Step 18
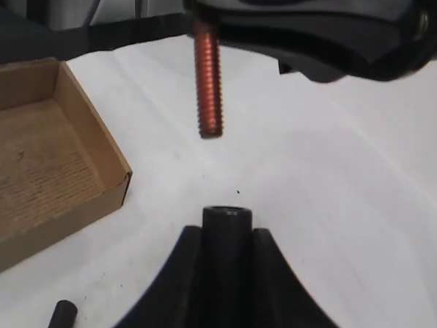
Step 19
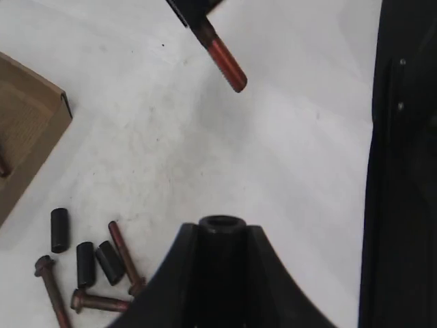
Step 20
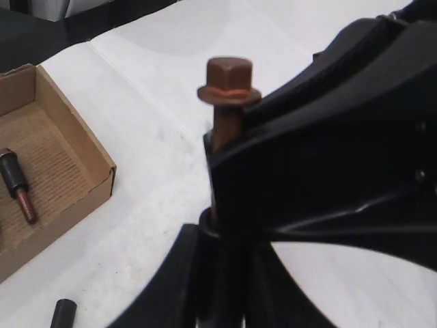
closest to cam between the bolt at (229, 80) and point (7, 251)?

bolt at (229, 80)

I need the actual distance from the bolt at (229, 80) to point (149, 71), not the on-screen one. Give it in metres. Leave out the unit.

0.386

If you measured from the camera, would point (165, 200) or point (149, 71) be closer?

point (165, 200)

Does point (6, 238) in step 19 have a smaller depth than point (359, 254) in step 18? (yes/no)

yes

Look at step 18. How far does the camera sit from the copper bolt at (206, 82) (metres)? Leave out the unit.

0.107

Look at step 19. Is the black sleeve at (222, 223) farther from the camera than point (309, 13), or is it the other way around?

point (309, 13)

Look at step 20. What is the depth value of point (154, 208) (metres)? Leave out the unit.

0.329

